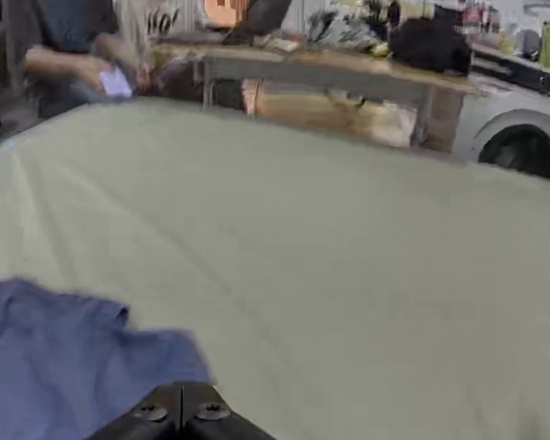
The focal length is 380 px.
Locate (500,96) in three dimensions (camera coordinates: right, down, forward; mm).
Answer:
(769, -387, 1115)

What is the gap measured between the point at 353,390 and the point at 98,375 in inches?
8.33

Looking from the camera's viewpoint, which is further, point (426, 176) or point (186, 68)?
point (186, 68)

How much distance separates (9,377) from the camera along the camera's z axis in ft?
0.78

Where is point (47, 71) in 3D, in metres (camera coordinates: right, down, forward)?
(-0.714, -0.495, 1.020)

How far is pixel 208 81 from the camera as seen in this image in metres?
1.29

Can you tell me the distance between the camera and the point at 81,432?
0.723 feet

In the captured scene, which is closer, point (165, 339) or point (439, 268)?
point (165, 339)

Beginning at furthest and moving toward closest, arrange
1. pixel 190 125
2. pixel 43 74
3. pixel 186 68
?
pixel 186 68, pixel 43 74, pixel 190 125

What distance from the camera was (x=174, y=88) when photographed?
1319 mm

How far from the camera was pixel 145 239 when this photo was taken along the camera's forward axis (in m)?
0.44

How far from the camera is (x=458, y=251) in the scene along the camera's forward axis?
53.0cm

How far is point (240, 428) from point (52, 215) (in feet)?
1.51

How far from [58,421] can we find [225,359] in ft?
0.48

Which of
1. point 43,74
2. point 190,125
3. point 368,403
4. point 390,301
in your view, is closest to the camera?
point 368,403

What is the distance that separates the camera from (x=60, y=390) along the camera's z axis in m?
0.24

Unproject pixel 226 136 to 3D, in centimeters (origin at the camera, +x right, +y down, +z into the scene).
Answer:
(-10.0, -17.9, 80.2)

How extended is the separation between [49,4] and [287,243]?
1163 mm

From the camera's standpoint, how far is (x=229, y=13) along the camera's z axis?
5493 millimetres

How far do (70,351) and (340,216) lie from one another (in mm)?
404

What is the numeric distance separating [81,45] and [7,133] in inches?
57.91

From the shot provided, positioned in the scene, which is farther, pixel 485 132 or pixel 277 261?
pixel 485 132

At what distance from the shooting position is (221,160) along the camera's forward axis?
68.2 cm
